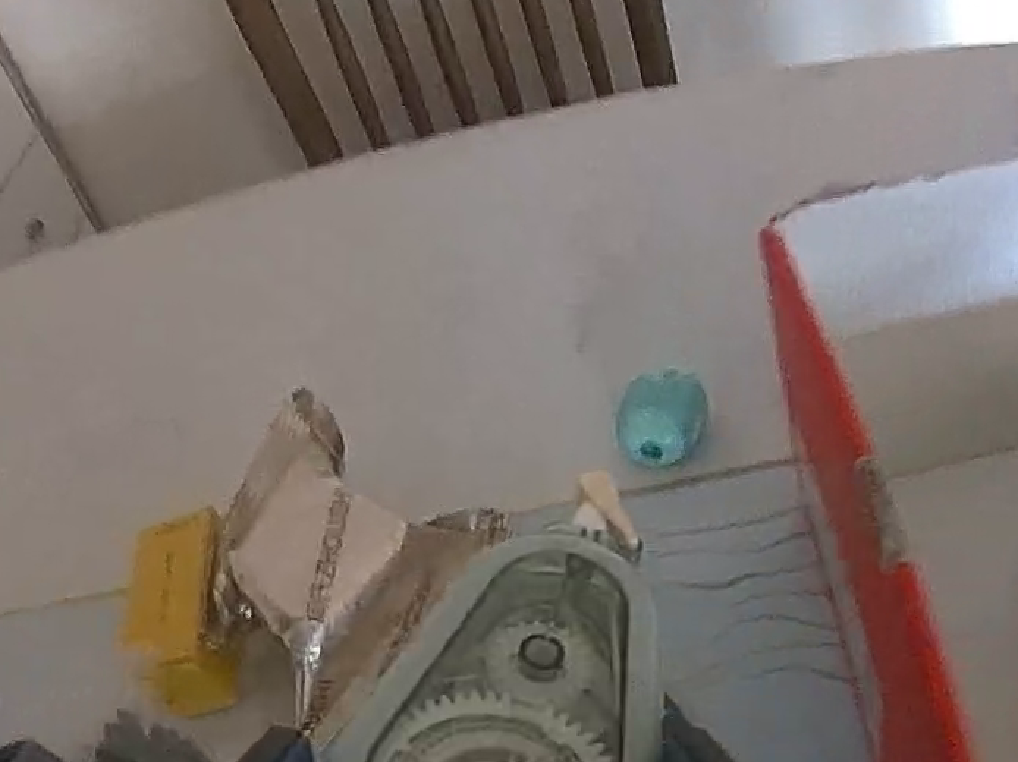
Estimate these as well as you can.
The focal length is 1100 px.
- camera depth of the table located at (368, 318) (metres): 0.494
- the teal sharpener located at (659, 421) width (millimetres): 33
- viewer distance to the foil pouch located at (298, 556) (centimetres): 33.8
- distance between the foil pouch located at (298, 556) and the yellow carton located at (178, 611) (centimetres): 5.3
